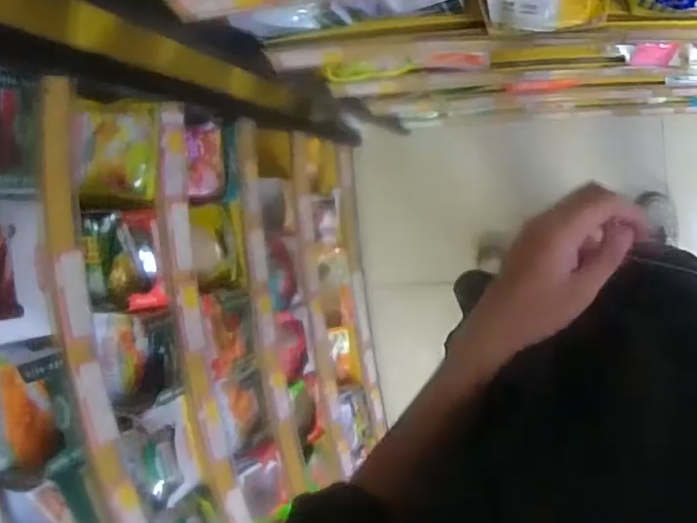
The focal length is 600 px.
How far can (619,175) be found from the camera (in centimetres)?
133.7

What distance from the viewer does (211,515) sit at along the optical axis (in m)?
0.795

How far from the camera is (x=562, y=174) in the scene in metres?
1.370

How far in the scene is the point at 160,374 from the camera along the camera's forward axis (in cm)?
76.9

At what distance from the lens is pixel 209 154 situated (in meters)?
0.945

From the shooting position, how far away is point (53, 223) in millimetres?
588

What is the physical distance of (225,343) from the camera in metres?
0.934

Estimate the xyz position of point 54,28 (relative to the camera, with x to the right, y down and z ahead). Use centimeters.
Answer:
(-44.2, -28.6, 72.9)

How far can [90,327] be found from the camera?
0.618 metres

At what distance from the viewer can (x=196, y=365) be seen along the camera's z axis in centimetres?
81.6

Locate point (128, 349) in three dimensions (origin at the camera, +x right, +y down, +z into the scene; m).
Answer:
(-0.293, 0.117, 0.740)

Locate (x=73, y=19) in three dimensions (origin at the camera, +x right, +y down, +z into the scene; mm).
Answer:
(-442, -321, 782)
